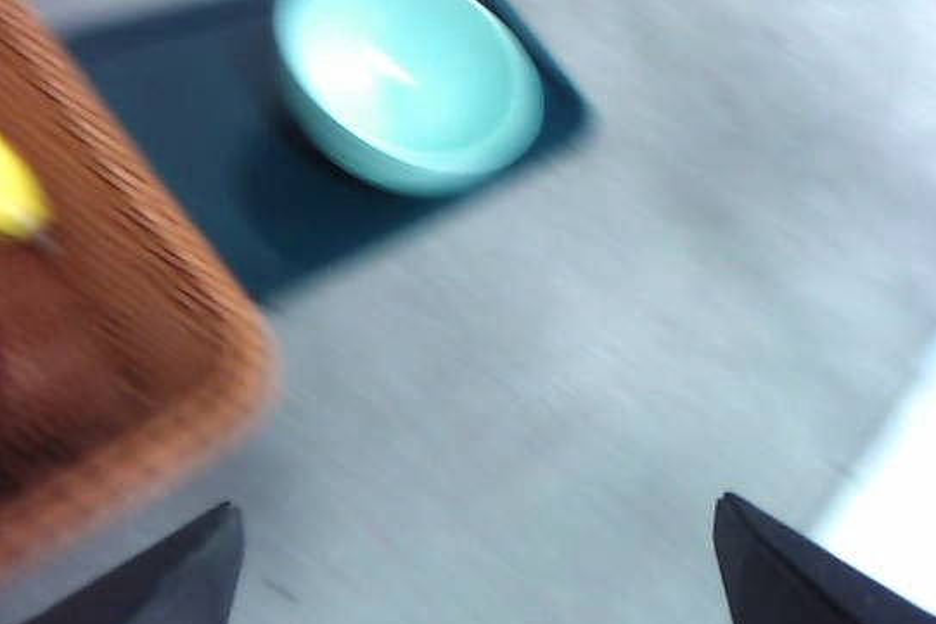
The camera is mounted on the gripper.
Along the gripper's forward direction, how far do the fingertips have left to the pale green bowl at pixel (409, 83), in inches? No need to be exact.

14

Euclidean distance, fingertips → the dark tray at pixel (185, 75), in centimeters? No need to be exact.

33

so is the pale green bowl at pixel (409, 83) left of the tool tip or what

yes

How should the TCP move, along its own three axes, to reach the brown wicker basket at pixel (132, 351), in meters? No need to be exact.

left 0.13, then down 0.04, then forward 0.17

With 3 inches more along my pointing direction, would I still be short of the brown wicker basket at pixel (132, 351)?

yes

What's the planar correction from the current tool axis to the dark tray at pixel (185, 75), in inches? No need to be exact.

left 6, then up 2

